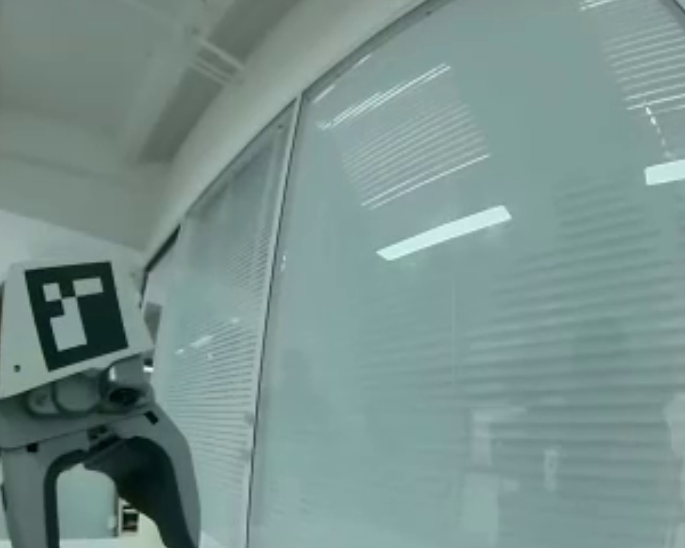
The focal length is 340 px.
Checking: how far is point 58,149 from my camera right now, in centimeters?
255.8 cm

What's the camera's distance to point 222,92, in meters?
2.440 m

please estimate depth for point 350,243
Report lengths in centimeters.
81.9 cm

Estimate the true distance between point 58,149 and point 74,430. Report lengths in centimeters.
350.6 cm

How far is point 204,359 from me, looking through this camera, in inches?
47.9 in

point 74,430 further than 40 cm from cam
No

